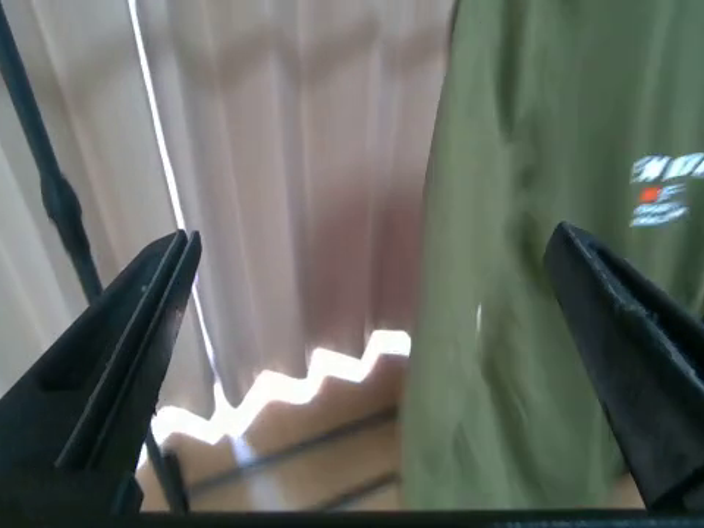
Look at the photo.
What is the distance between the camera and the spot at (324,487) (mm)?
Approximately 1122 millimeters.

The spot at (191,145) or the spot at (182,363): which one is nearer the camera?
The spot at (191,145).

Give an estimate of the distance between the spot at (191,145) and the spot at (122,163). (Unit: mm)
Approximately 114 millimeters.

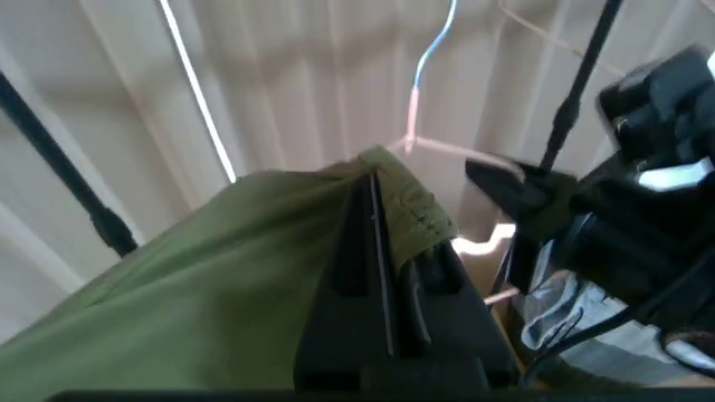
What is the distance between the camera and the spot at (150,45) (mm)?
Approximately 557 millimeters.

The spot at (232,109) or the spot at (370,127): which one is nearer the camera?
The spot at (232,109).

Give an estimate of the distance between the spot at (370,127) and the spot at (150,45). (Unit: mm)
Approximately 458 millimeters.

